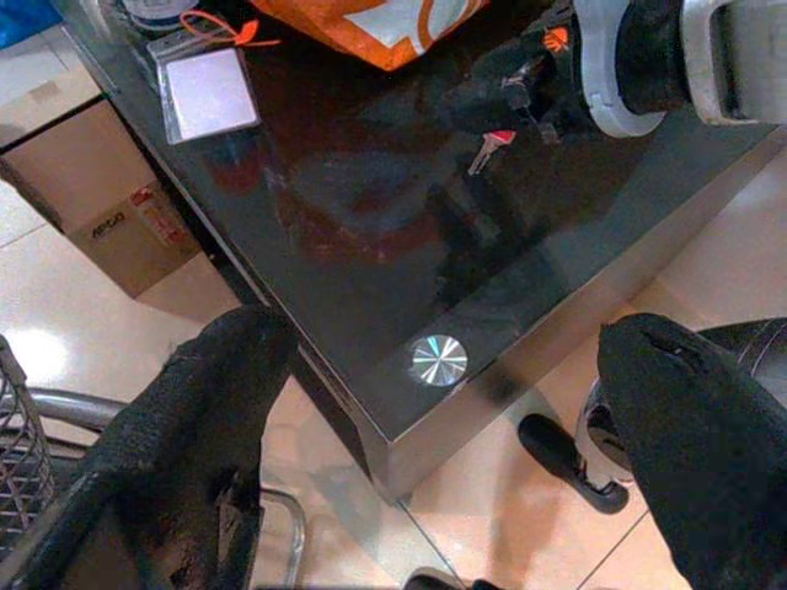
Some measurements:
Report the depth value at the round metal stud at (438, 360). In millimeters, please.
Around 271 mm.
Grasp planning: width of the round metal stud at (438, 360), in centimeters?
Around 3.0 cm.
